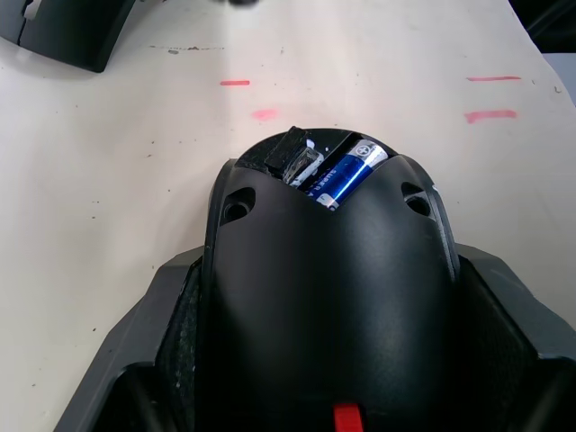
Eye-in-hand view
The distance separating the battery near 346,175 and the point at 202,168 is roughly 2.1 inches.
The image puts the battery near 346,175 at a depth of 3.5 inches.
In the real scene, the point at 155,238 and the point at 375,332 are separated by 2.7 inches, point to point.
